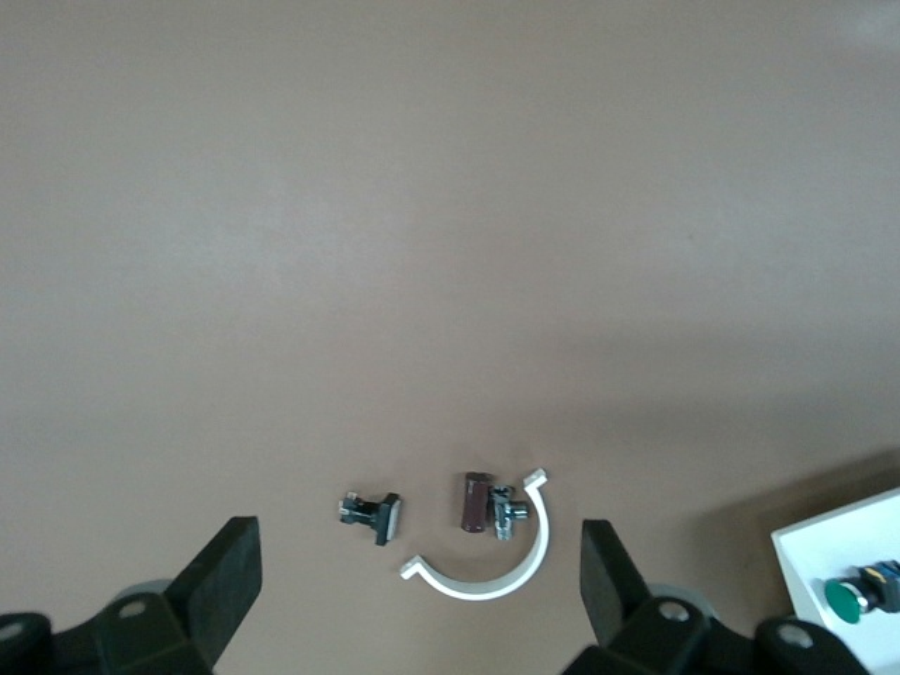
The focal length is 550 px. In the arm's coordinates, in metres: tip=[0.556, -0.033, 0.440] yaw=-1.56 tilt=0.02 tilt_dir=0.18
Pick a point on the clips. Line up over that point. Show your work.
Clips: pixel (485, 502)
Spot straight below the gripper: (447, 371)
Gap right in the picture ≈ 0.040 m
Gap up in the picture ≈ -0.143 m
Picture right, in the arm's axes = (cos(yaw), sin(yaw)) = (cos(-1.56), sin(-1.56)) = (0.011, -1.000)
Picture up, in the arm's axes = (-sin(yaw), cos(yaw)) = (1.000, 0.011)
Move = gap right × picture right + gap up × picture up = 0.040 × (0.011, -1.000) + (-0.143) × (1.000, 0.011) = (-0.143, -0.042) m
Target = tip + move = (0.556, -0.033) + (-0.143, -0.042) = (0.413, -0.075) m
Distance to move = √((-0.143)² + (-0.042)²) = 0.149 m
Already lined up (within 0.02 m)? 0.149 ≥ 0.02, so no
